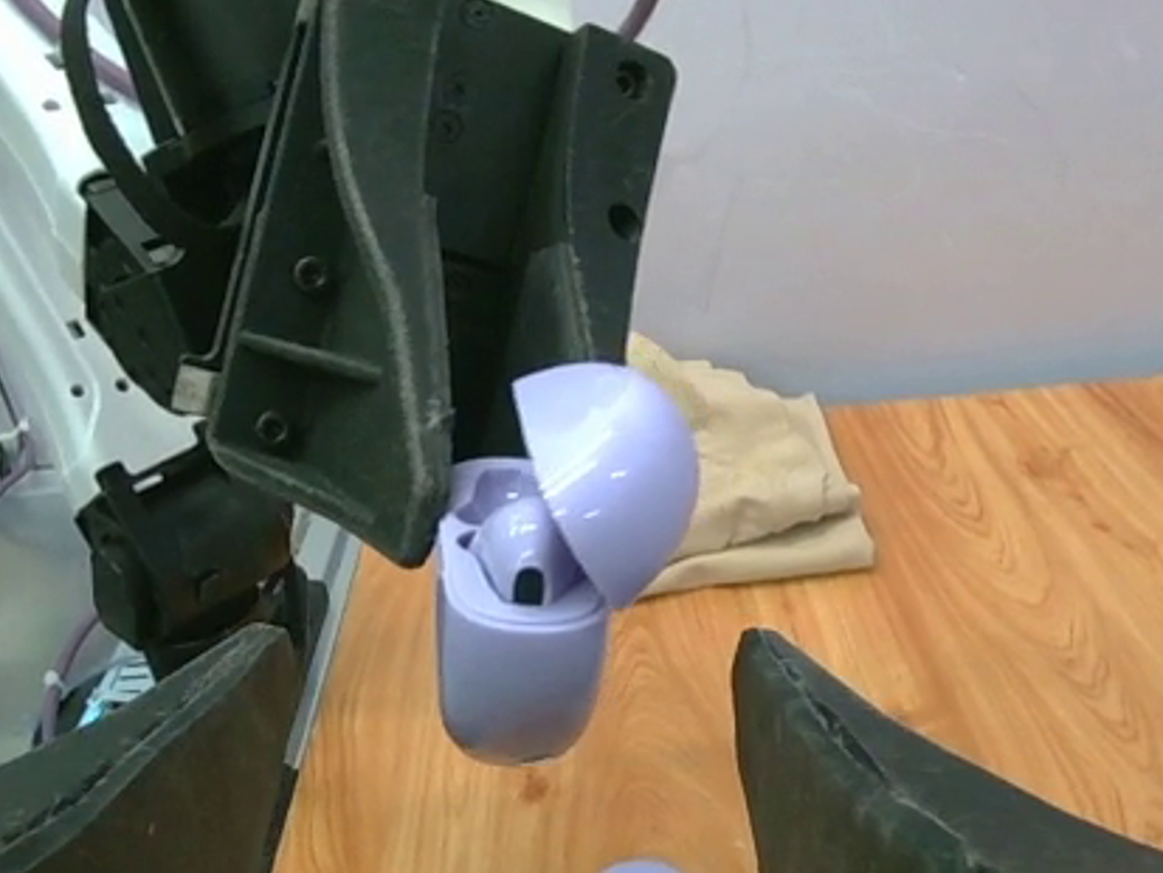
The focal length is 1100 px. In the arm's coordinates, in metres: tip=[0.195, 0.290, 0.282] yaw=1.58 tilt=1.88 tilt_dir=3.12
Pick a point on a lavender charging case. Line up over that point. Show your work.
Lavender charging case: pixel (612, 449)
Where the gripper would land: (510, 654)
Offset right in the picture ≈ 0.016 m
Offset up in the picture ≈ -0.005 m, ignoring height (the point only appears above the landing spot because of the viewpoint)
Picture right, in the arm's axes = (cos(yaw), sin(yaw)) = (cos(1.58), sin(1.58)) = (-0.009, 1.000)
Picture up, in the arm's axes = (-sin(yaw), cos(yaw)) = (-1.000, -0.009)
Move = offset right · picture right + offset up · picture up = 0.016 · (-0.009, 1.000) + (-0.005) · (-1.000, -0.009) = (0.005, 0.016) m
Goal = tip + move = (0.195, 0.290) + (0.005, 0.016) = (0.200, 0.306) m
Distance to move = √(0.005² + 0.016²) = 0.017 m
Already lined up (within 0.02 m)? 0.017 < 0.02, so yes
